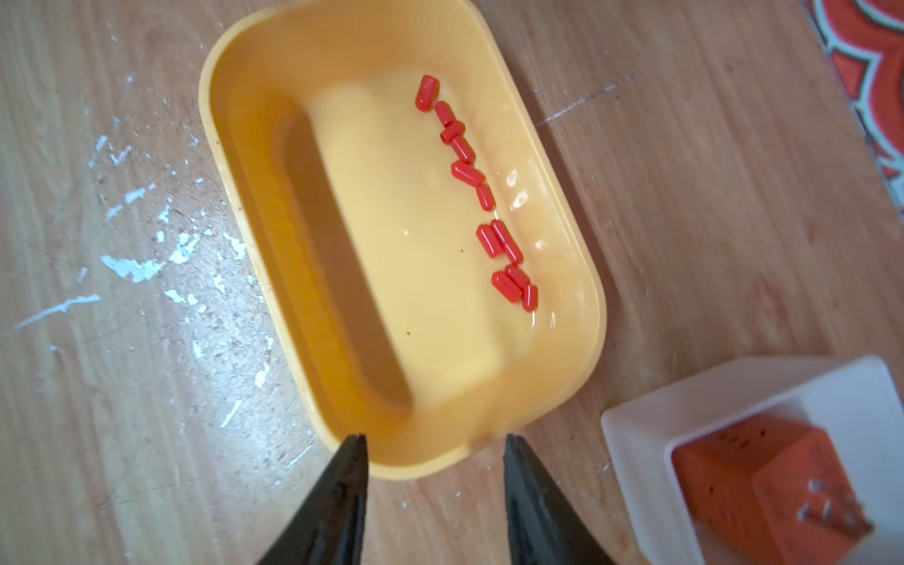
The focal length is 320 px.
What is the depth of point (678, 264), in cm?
25.4
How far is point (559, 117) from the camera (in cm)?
25.8
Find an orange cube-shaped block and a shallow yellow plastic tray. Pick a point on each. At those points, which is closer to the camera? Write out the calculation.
Orange cube-shaped block: pixel (764, 481), depth ≈ 17.0 cm
Shallow yellow plastic tray: pixel (422, 363), depth ≈ 22.3 cm
Depths: 17.0 < 22.3
Answer: orange cube-shaped block
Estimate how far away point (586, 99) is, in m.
0.264
